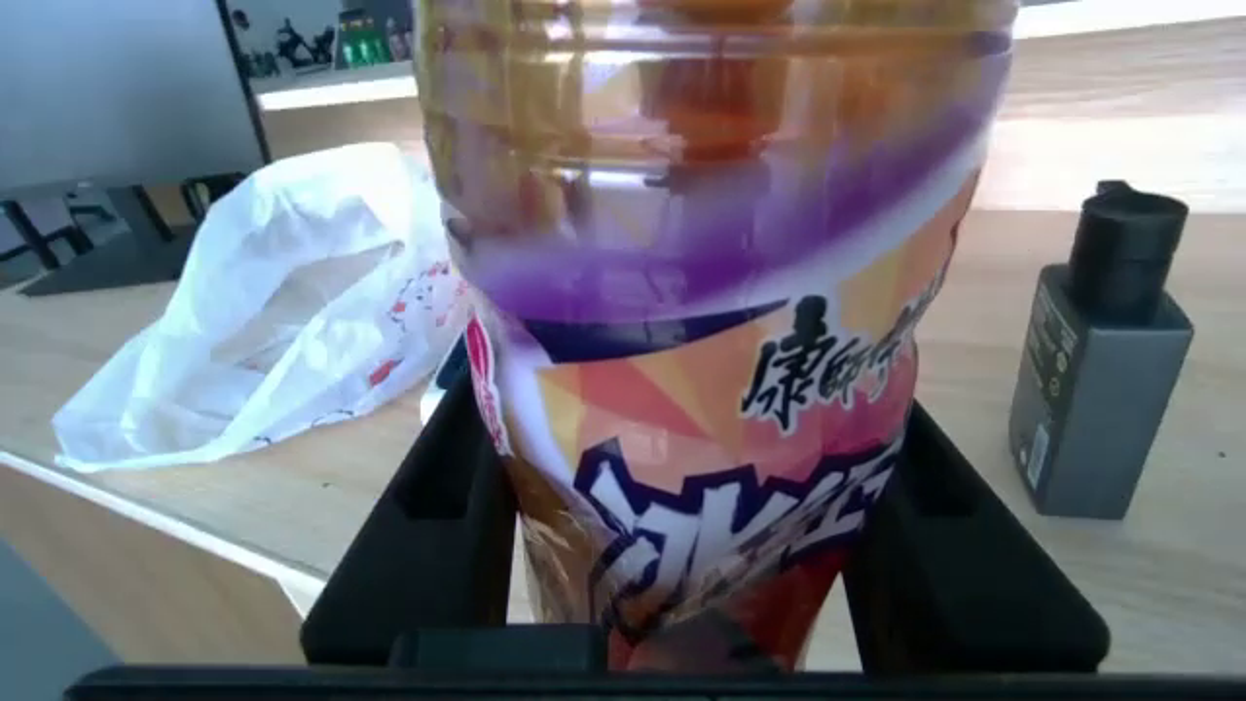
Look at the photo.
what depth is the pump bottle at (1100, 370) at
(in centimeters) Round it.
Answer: That's 25 centimeters.
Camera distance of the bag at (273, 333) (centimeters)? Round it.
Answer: It's 59 centimeters away.
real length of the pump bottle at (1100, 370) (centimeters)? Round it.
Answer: Probably 14 centimeters.
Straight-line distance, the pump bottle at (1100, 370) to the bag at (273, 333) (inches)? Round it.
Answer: 24 inches
